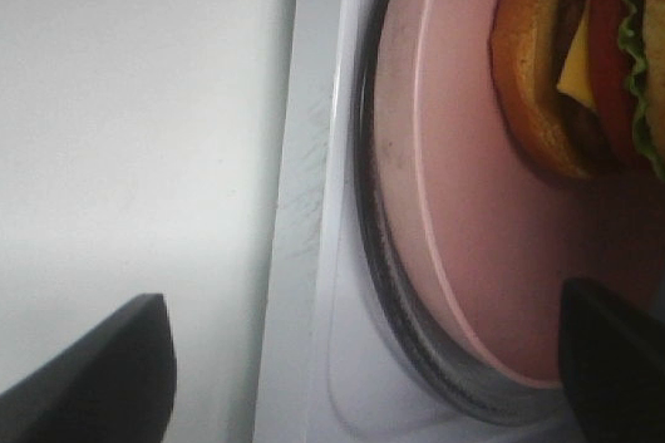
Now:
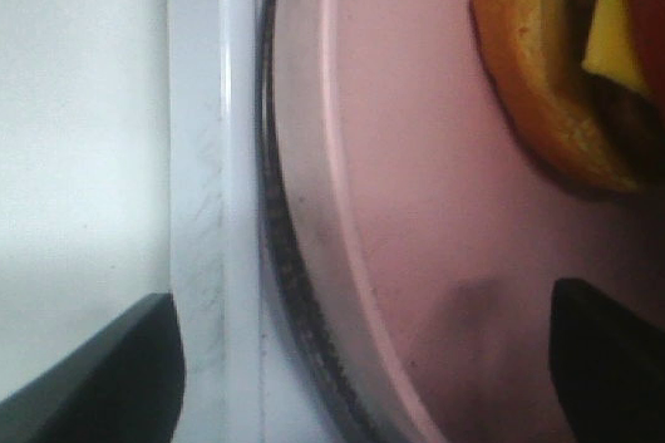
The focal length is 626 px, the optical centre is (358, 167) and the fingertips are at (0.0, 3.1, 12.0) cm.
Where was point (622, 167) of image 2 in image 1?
[577, 159]
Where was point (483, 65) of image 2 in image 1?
[493, 82]
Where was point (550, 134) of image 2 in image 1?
[532, 132]
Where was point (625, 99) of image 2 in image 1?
[581, 112]
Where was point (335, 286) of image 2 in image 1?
[404, 198]
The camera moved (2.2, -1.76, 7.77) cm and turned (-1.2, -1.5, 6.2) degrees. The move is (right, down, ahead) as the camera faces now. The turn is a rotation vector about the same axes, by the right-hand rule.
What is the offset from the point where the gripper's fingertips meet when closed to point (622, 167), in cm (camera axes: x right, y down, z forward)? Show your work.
Match in image 1: (577, 159)
Lens distortion: small
Corrected for the turn = (577, 159) rotated by (1.2, 1.5, -6.2) degrees = (593, 121)
Parallax in y = 121 − 167 = -46 px
Pixels from centre = 121 − 167 = -46 px
Depth = (focal length × move down − pixels from centre × move ahead) ÷ parallax = (626 × (-1.76) − (-46) × 7.77) ÷ (-46) = (-1101.76 − (-357.42)) ÷ (-46) = -744.34 ÷ (-46) = 16.2 cm
Right of the camera = (x − centre x) × depth ÷ focal length = (622 − 358) × 16.2 ÷ 626 = 6.8 cm
Down from the camera = (y − centre y) × depth ÷ focal length = (167 − 167) × 16.2 ÷ 626 = 0.0 cm
From the fingertips = (right, down, depth) − fingertips = (6.8, 0.0, 16.2) − (0.0, 3.1, 12.0) = (6.8, -3.1, 4.2) cm
Between the fingers? no
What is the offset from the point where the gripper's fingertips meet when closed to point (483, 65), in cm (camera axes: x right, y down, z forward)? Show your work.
Match in image 1: (493, 82)
Lens distortion: small
Corrected for the turn = (493, 82) rotated by (1.2, 1.5, -6.2) degrees = (500, 53)
Parallax in x = 500 − 483 = 17 px
Pixels from centre = 500 − 358 = 142 px
Depth = (focal length × move right − pixels from centre × move ahead) ÷ parallax = (626 × 2.2 − 142 × 7.77) ÷ 17 = (1377.2 − 1103.34) ÷ 17 = 273.86 ÷ 17 = 16.1 cm
Right of the camera = (x − centre x) × depth ÷ focal length = (483 − 358) × 16.1 ÷ 626 = 3.2 cm
Down from the camera = (y − centre y) × depth ÷ focal length = (65 − 167) × 16.1 ÷ 626 = -2.6 cm
From the fingertips = (right, down, depth) − fingertips = (3.2, -2.6, 16.1) − (0.0, 3.1, 12.0) = (3.2, -5.7, 4.1) cm
Between the fingers? no
